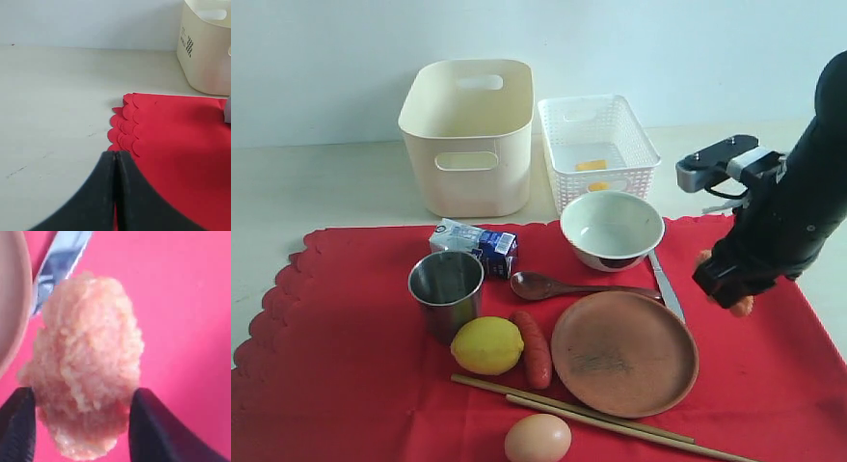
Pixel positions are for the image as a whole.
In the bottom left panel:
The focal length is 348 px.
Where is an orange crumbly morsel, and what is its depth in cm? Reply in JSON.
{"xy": [86, 352], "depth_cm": 10.3}
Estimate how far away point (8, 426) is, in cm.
8.9
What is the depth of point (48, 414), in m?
0.11
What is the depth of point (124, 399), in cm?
11.0
